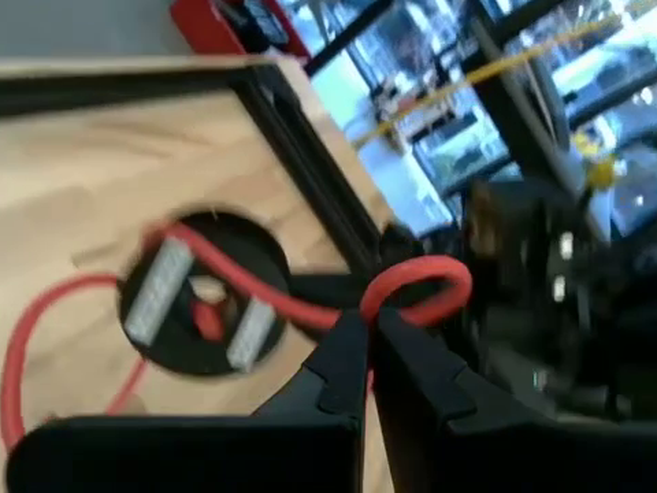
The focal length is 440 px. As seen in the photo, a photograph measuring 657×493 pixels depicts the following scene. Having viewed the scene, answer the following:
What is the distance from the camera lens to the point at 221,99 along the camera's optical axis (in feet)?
1.492

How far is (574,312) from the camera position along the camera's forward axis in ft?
0.678

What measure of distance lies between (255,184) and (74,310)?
21.9 centimetres

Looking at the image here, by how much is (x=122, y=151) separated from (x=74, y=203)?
0.212ft

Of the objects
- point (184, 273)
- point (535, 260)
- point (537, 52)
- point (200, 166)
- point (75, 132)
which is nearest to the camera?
point (184, 273)

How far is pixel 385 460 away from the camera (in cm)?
40.3

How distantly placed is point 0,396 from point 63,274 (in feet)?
0.250

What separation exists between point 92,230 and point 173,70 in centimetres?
18.5

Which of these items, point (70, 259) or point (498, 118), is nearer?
point (70, 259)

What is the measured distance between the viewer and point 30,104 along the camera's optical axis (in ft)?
0.930

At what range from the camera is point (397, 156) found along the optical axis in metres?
2.996

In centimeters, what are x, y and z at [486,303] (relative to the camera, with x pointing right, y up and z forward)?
(7.2, -2.6, 20.4)

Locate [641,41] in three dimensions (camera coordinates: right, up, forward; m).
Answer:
(1.850, 1.211, 2.656)

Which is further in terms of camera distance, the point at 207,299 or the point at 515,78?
the point at 515,78

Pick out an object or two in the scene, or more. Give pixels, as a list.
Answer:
- red wire [285, 304]

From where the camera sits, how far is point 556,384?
0.207m

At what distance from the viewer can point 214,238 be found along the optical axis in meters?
0.182

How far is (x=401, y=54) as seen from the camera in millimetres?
3015
